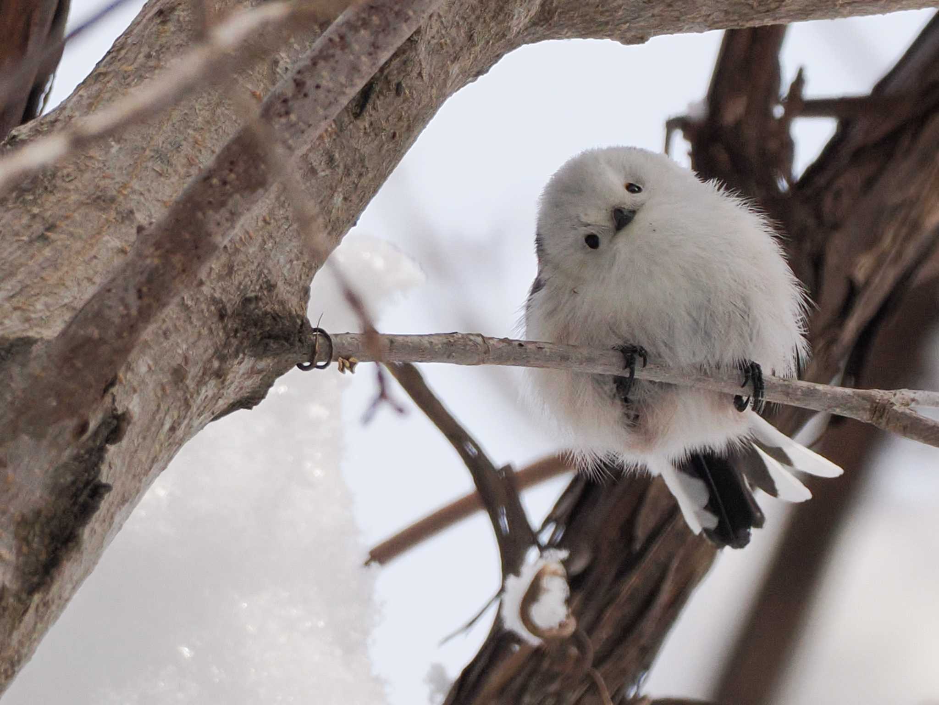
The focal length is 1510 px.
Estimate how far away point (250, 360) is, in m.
0.244
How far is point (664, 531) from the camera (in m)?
0.362
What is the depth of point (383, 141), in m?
0.265
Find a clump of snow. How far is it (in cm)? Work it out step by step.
Position in the image: (544, 600)
Edge pixels: (520, 636), (557, 549)
Apparent size = √((557 - 520)² + (636 - 549)²) = 95 px
Real size ≈ 2.1 cm
Depth = focal length × real size / apparent size = 1510 × 2.1 / 95 = 33.4 cm
